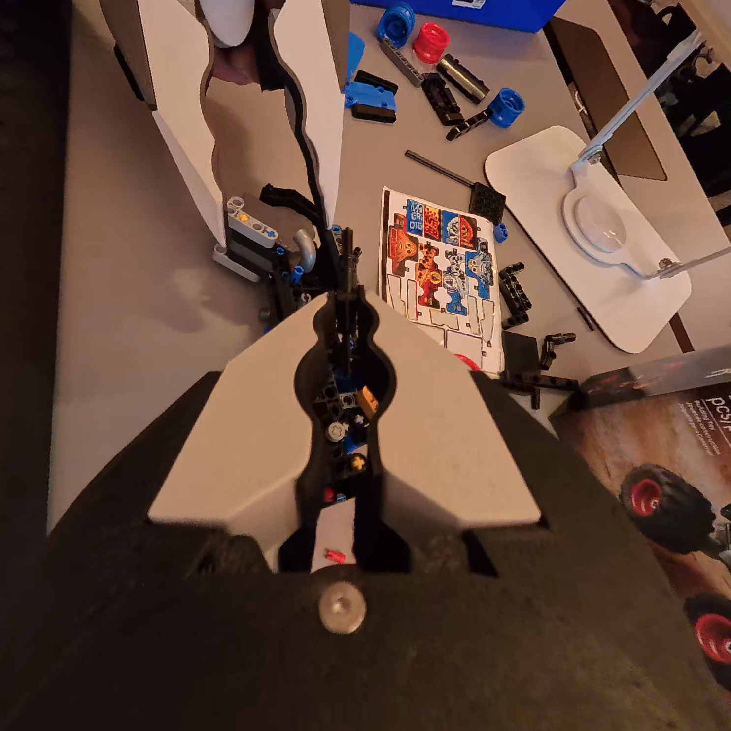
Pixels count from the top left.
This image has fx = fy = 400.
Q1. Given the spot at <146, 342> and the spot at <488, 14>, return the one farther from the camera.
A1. spot at <488, 14>

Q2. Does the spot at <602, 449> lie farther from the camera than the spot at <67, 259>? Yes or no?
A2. yes

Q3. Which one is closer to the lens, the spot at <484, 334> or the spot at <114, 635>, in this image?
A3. spot at <114, 635>

